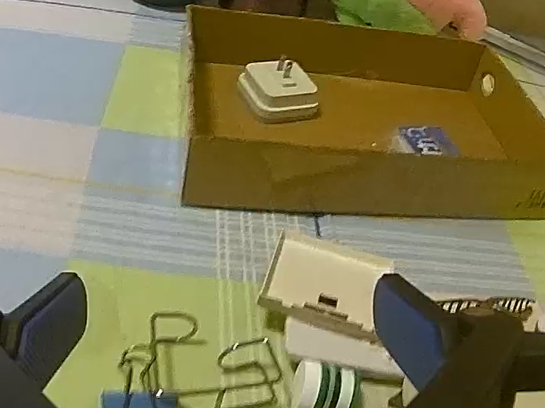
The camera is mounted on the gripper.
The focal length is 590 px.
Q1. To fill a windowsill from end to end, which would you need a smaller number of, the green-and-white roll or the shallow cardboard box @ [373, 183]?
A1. the shallow cardboard box

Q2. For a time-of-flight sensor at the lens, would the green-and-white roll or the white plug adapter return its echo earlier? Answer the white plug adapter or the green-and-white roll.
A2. the green-and-white roll

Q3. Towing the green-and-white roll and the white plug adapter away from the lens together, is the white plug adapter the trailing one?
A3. no

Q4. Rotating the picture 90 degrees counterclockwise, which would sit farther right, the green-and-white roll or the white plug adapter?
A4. the green-and-white roll

